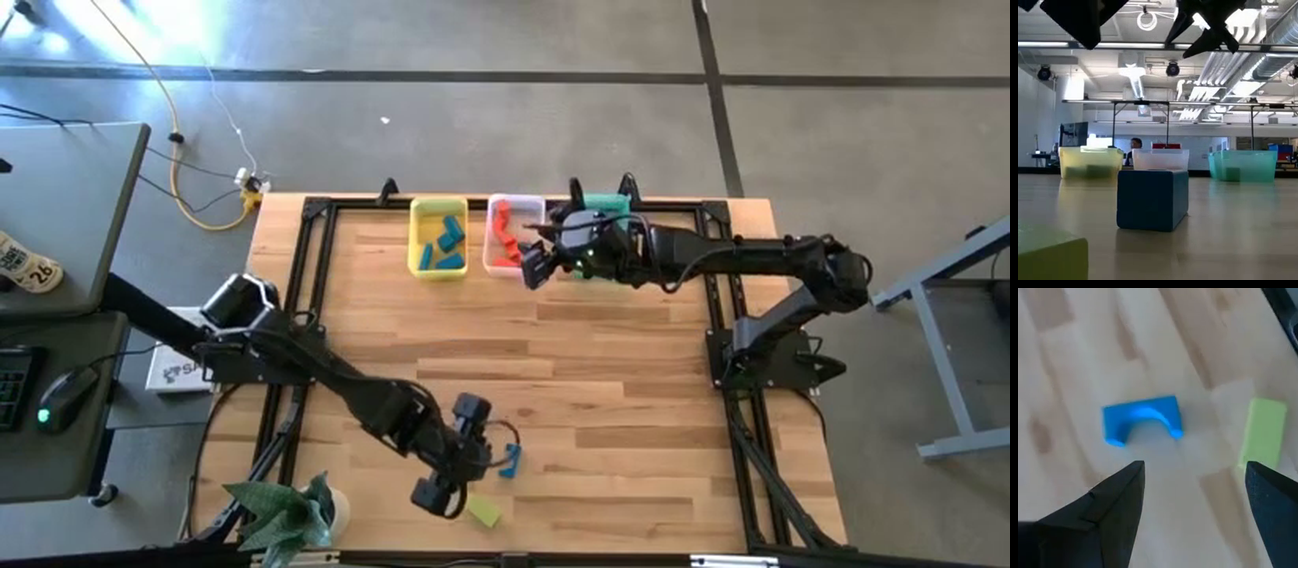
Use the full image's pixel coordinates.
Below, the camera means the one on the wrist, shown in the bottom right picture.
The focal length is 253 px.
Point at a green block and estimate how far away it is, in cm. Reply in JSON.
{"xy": [1261, 432], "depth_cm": 20.9}
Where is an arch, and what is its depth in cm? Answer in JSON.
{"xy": [1143, 408], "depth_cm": 19.9}
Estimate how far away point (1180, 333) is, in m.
0.242
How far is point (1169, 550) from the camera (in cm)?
20.5
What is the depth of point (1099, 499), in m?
0.069
